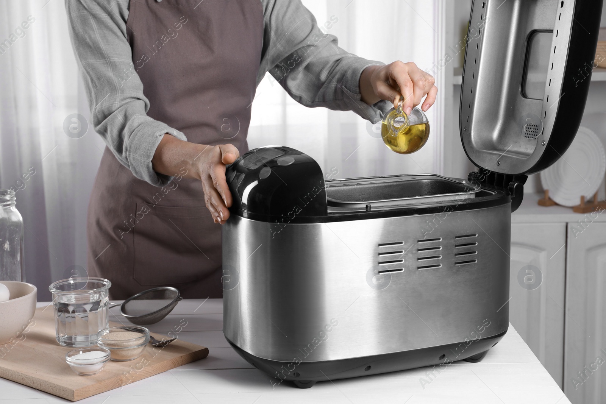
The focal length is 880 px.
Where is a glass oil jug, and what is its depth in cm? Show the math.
Position in the image: (405, 130)
Edge pixels: (381, 123), (428, 137)
Apparent size = sqrt((428 - 381)^2 + (137 - 123)^2) = 49 px
Real size: about 7.0 cm
Distance from the camera = focal length * real size / apparent size = 880 * 7.0 / 49 = 125.7 cm
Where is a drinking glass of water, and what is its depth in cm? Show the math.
Position in the image: (80, 309)
Edge pixels: (75, 346), (85, 276)
Apparent size = sqrt((85 - 75)^2 + (346 - 276)^2) = 71 px
Real size: about 10.1 cm
Distance from the camera = focal length * real size / apparent size = 880 * 10.1 / 71 = 125.2 cm
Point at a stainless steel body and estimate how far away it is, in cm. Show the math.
Position in the image: (366, 283)
Edge pixels: (225, 297), (506, 270)
Apparent size = sqrt((506 - 225)^2 + (297 - 270)^2) = 282 px
Real size: about 36.6 cm
Distance from the camera = focal length * real size / apparent size = 880 * 36.6 / 282 = 114.2 cm
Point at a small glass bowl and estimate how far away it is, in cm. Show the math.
Position in the image: (124, 342)
Edge pixels: (97, 342), (149, 340)
Apparent size = sqrt((149 - 97)^2 + (342 - 340)^2) = 52 px
Real size: about 7.2 cm
Distance from the camera = focal length * real size / apparent size = 880 * 7.2 / 52 = 121.8 cm
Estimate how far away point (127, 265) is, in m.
1.786
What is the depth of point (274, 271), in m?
1.115
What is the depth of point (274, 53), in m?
1.768
